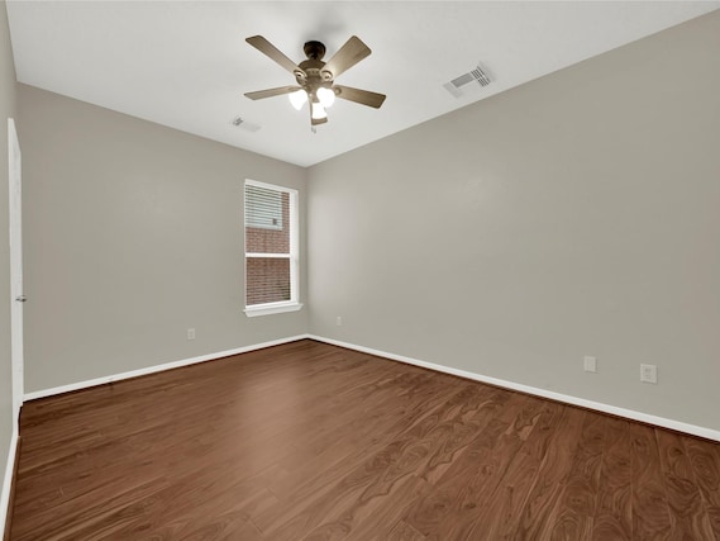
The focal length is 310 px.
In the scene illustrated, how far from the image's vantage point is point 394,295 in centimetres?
383

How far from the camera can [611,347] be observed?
2392 mm

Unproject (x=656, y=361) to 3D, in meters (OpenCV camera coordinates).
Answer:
(2.08, 0.64, 2.23)

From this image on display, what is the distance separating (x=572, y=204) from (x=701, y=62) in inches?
42.3

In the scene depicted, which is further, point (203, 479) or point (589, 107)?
point (589, 107)

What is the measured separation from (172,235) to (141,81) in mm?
1492

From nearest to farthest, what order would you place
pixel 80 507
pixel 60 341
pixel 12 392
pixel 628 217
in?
pixel 80 507 → pixel 12 392 → pixel 628 217 → pixel 60 341

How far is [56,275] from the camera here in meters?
2.77

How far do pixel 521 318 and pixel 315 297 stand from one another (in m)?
2.91

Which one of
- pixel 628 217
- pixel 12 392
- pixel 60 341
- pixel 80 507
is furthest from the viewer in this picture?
pixel 60 341

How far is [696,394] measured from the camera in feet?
6.85

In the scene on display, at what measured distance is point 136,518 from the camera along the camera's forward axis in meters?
1.43

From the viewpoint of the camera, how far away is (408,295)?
12.1ft

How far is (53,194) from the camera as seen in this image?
2.77 metres

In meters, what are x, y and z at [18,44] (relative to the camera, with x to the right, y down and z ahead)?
(-2.41, -1.59, 2.19)

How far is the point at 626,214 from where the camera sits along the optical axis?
2.32 meters

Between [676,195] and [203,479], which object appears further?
[676,195]

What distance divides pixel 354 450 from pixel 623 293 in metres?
2.23

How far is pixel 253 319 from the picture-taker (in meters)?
4.23

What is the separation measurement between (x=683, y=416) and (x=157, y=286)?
182 inches

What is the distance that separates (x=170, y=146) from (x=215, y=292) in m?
1.72

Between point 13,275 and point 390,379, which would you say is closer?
point 13,275

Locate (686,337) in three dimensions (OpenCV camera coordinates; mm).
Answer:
(2177, 448, 2120)
